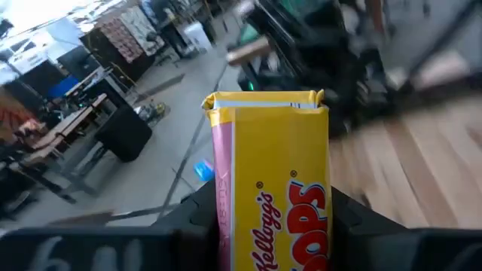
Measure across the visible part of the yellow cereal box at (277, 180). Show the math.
Actual size: about 3.1 cm
Endpoints: (215, 183), (329, 179)
Size in pixels = sqrt((329 - 215)^2 + (183 - 179)^2) = 114 px
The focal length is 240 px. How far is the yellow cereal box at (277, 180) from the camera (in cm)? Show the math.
Depth = focal length * actual size / size in pixels = 240 * 3.1 / 114 = 6.5 cm
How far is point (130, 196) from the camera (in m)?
2.624
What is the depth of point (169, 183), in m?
2.411
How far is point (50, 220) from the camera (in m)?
3.064
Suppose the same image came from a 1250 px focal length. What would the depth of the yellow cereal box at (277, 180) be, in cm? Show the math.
Depth = focal length * actual size / size in pixels = 1250 * 3.1 / 114 = 34.0 cm
